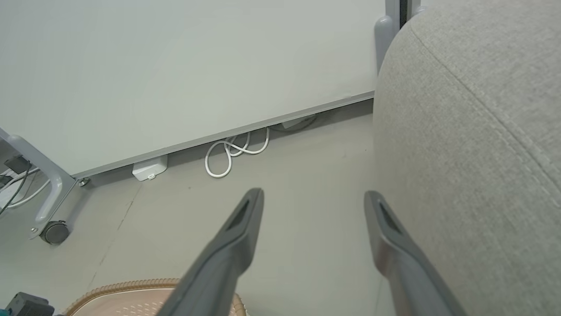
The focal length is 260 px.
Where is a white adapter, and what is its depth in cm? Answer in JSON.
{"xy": [149, 168], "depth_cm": 74.8}
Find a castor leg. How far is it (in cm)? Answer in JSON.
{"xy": [51, 199], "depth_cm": 67.8}
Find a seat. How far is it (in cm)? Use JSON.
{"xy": [532, 155], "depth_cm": 11.9}
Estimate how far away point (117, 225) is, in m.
0.660
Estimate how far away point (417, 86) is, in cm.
21.0
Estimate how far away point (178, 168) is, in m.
0.758
